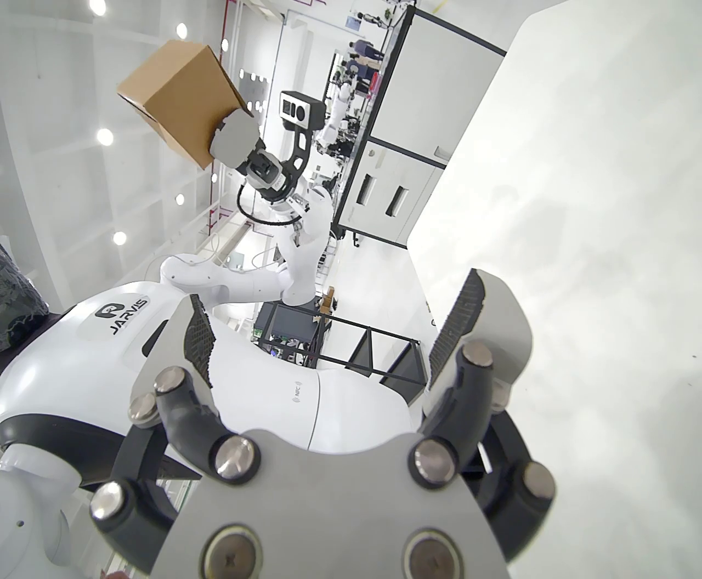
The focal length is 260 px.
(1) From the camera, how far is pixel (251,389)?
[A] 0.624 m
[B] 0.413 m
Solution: B
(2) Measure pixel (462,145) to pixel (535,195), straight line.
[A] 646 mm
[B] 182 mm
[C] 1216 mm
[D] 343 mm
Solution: D
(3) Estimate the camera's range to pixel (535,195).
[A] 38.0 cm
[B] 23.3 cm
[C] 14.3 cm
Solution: A
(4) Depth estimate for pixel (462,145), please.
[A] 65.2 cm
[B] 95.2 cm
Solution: A
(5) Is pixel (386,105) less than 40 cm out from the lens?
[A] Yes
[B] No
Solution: B
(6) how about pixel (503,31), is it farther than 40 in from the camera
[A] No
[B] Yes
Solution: B
